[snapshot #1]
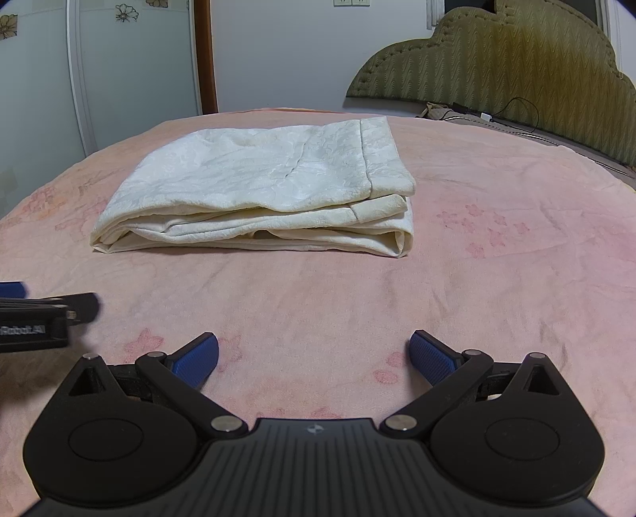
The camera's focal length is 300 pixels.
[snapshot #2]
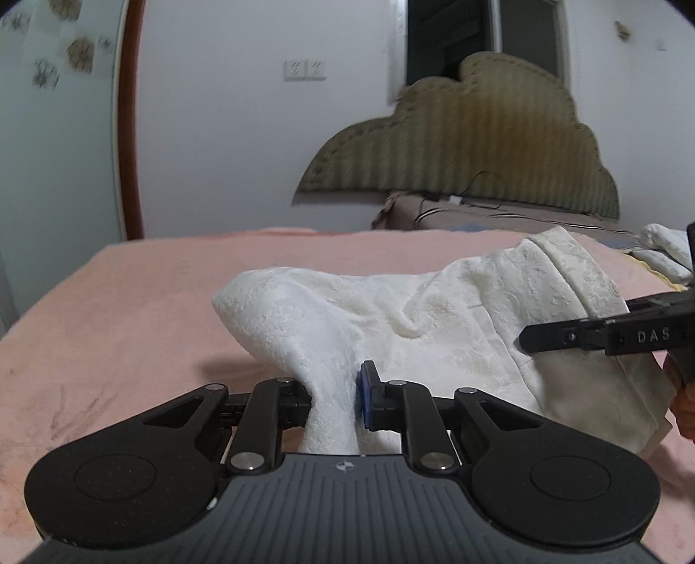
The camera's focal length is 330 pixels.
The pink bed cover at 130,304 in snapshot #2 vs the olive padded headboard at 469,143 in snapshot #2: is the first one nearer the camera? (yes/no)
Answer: Yes.
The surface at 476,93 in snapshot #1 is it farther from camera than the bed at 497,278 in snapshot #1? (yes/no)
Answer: Yes.
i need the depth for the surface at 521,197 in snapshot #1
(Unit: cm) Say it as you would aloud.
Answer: Thirty-one centimetres.
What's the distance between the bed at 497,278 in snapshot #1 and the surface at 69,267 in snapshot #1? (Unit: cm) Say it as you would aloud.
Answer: Thirty-nine centimetres.
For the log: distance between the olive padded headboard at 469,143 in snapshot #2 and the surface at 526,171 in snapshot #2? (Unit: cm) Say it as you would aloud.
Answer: Thirty-eight centimetres.
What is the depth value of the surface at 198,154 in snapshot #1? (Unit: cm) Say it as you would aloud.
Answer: Thirty-one centimetres.
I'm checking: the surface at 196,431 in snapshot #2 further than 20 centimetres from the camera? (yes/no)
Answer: No.
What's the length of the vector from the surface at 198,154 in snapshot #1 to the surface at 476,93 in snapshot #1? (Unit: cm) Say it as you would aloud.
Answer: One hundred thirty-five centimetres.
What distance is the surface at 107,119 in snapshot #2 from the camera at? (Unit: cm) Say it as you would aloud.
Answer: Ninety centimetres.
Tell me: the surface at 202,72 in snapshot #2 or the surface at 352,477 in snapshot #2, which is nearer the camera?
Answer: The surface at 352,477 in snapshot #2.
